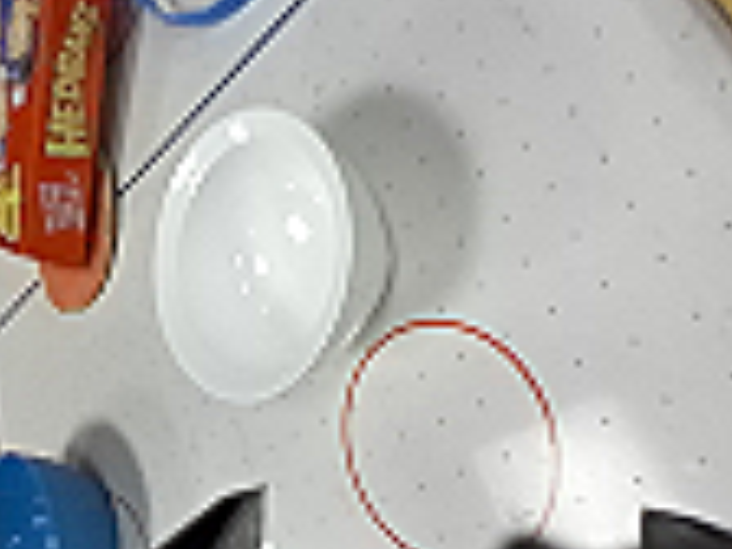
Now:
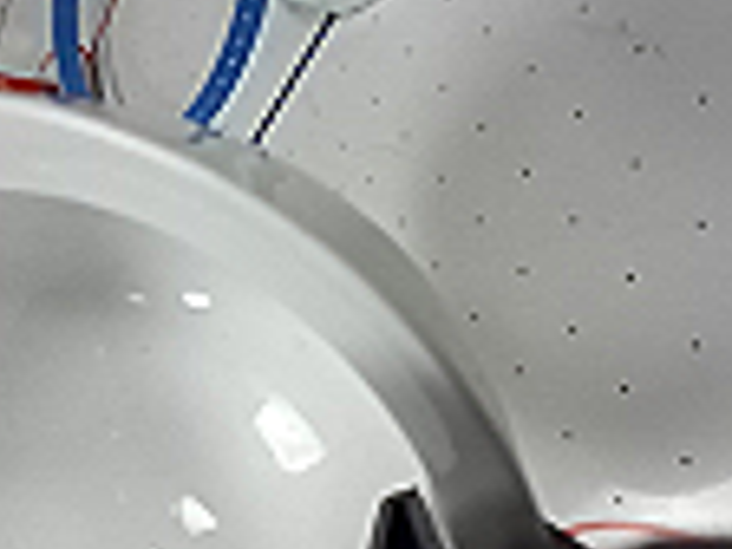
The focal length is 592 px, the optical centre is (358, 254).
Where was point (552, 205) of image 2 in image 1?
[452, 124]
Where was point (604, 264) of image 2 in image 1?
[472, 168]
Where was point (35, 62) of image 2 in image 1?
out of view
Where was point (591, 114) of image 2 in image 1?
[489, 68]
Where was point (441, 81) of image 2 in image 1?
[405, 23]
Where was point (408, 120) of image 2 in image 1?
[377, 46]
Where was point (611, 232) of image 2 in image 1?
[481, 147]
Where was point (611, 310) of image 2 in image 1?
[468, 197]
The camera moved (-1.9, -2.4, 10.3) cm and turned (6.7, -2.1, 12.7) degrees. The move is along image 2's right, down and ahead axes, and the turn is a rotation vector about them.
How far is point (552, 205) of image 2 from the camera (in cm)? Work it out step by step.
Match in image 1: (452, 124)
Lens distortion: small
Corrected for the turn = (452, 124) rotated by (-6.7, 2.1, -12.7) degrees = (449, 175)
Parallax in x = 449 - 552 = -103 px
Pixels from centre = 449 - 358 = 91 px
Depth = (focal length * move right - pixels from centre * move ahead) / parallax = (592 * (-1.9) - 91 * 10.3) / (-103) = (-1124.8 - 937.3) / (-103) = -2062.1 / (-103) = 20.0 cm
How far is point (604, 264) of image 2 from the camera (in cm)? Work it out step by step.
Match in image 1: (472, 168)
Lens distortion: small
Corrected for the turn = (472, 168) rotated by (-6.7, 2.1, -12.7) degrees = (479, 212)
Parallax in x = 479 - 604 = -125 px
Pixels from centre = 479 - 358 = 121 px
Depth = (focal length * move right - pixels from centre * move ahead) / parallax = (592 * (-1.9) - 121 * 10.3) / (-125) = (-1124.8 - 1246.3) / (-125) = -2371.1 / (-125) = 19.0 cm
